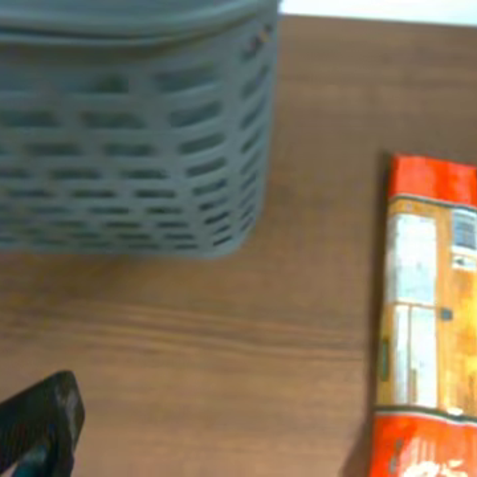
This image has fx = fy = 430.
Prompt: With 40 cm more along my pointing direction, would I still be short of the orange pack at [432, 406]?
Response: no

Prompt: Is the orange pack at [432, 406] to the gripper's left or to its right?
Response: It's right for the orange pack at [432, 406].

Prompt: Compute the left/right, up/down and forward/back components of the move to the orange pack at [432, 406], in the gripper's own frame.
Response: It's 9.7 cm right, 16.4 cm down and 15.6 cm forward in the gripper's frame.

